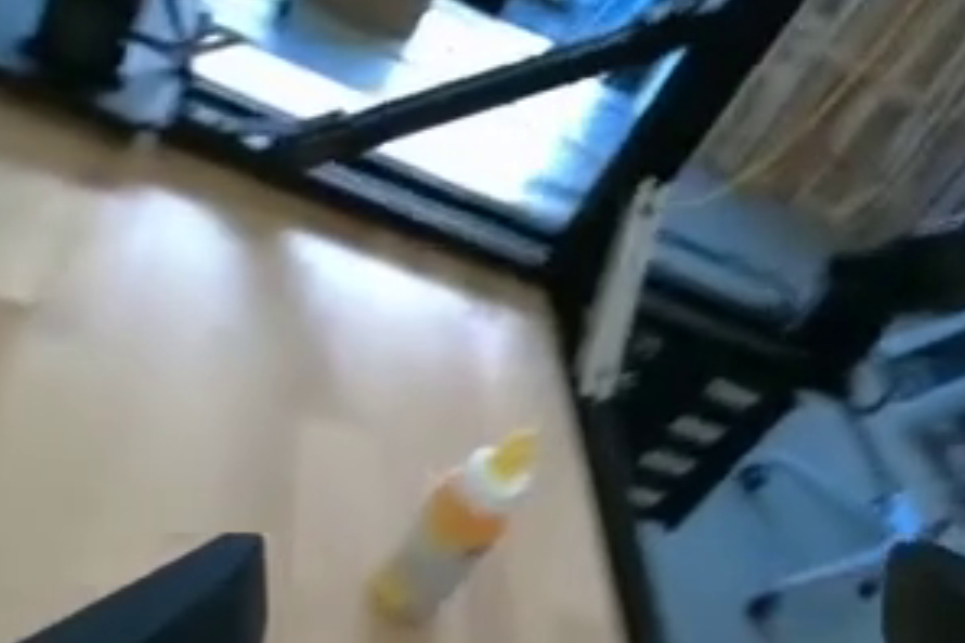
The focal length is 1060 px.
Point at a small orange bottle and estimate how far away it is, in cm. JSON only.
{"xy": [476, 498], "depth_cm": 44.4}
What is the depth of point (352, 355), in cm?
61.5
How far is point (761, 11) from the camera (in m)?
0.64
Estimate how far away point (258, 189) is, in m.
0.69
